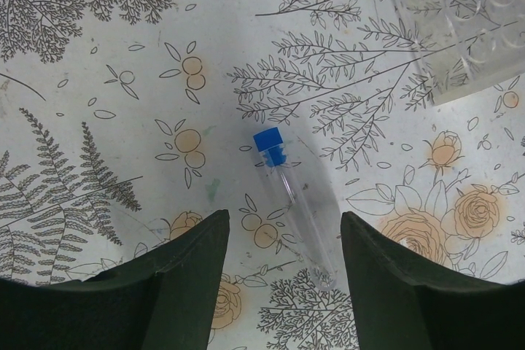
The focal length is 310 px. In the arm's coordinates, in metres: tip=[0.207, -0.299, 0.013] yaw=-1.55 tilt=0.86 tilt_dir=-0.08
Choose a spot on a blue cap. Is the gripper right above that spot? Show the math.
Blue cap: at (269, 140)
Where the gripper would land: (283, 214)
Offset right in the picture: about -0.007 m
Offset up in the picture: about 0.036 m
Picture right, in the arm's axes = (cos(yaw), sin(yaw)) = (cos(-1.55), sin(-1.55)) = (0.021, -1.000)
Picture up, in the arm's axes = (-sin(yaw), cos(yaw)) = (1.000, 0.021)
Move = offset right * picture right + offset up * picture up = -0.007 * (0.021, -1.000) + 0.036 * (1.000, 0.021) = (0.036, 0.008) m
New position = tip + move = (0.207, -0.299) + (0.036, 0.008) = (0.243, -0.291) m
Distance to move = sqrt(0.036^2 + 0.008^2) = 0.037 m
Lined up (within 0.02 m)? 0.037 >= 0.02, so no
